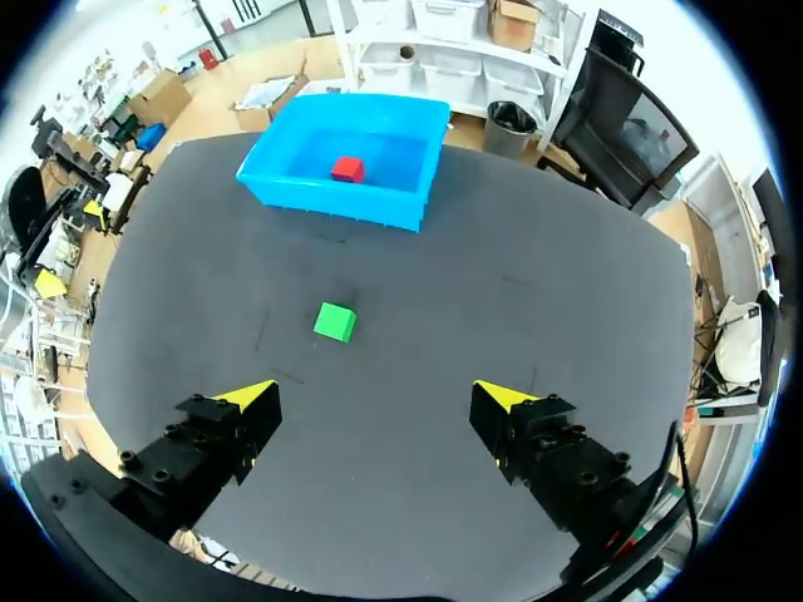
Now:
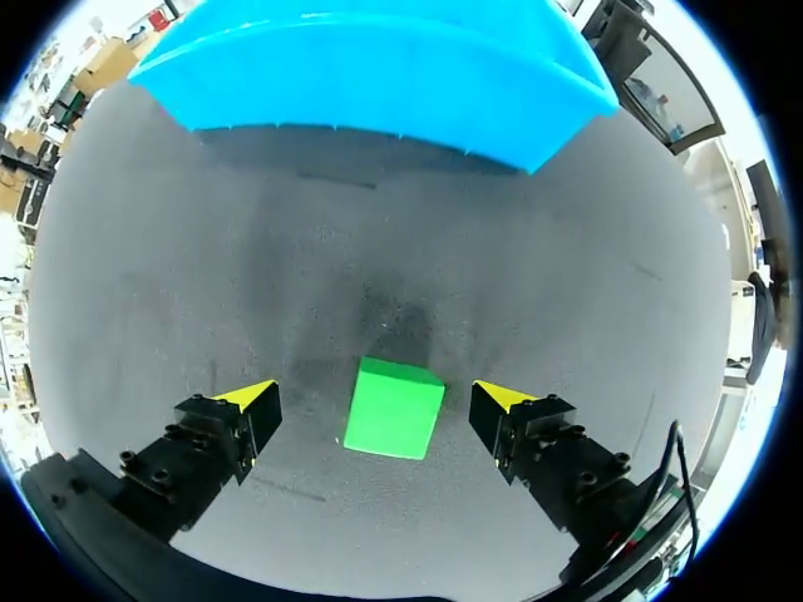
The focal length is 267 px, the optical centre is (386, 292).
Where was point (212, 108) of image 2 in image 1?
[281, 200]
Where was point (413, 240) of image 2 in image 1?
[358, 265]
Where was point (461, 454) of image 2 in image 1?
[371, 359]
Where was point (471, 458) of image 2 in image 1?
[376, 362]
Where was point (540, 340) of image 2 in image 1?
[412, 309]
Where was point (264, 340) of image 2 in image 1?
[297, 300]
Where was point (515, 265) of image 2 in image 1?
[401, 275]
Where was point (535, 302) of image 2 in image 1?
[410, 292]
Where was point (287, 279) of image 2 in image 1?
[310, 277]
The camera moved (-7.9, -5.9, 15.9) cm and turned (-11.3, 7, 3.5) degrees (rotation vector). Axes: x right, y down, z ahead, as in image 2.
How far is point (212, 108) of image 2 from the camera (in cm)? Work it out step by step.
Match in image 1: (281, 200)
Lens distortion: too large to triangulate
Depth ~ 9.5 cm
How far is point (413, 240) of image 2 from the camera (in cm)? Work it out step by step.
Match in image 1: (358, 265)
Lens distortion: small
With the camera's turn undone = (358, 265) rotated by (11.3, -7, -3.5) degrees = (319, 212)
Shift in x = 319 - 413 = -94 px
Pixels from centre = 319 - 386 = -67 px
Depth = (focal length * move right - pixels from centre * move ahead) / shift = (267 * (-7.9) - (-67) * 15.9) / (-94) = (-2109.3 - (-1065.3)) / (-94) = -1044 / (-94) = 11.1 cm
